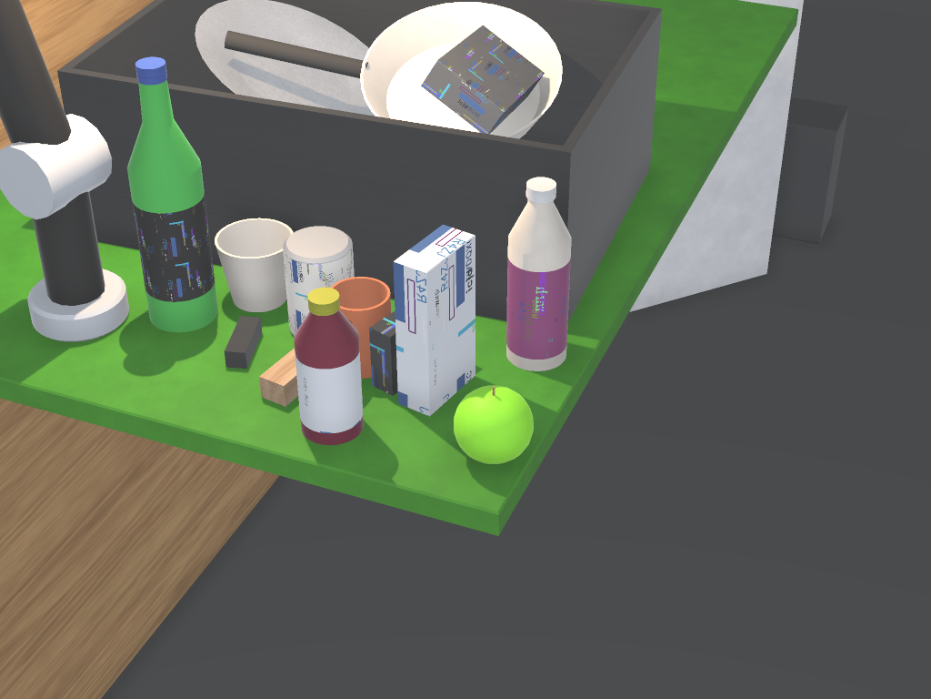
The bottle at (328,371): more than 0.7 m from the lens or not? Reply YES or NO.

YES

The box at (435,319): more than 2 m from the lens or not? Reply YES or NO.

NO

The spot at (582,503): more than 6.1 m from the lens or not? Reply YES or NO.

NO

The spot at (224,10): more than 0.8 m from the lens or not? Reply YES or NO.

YES

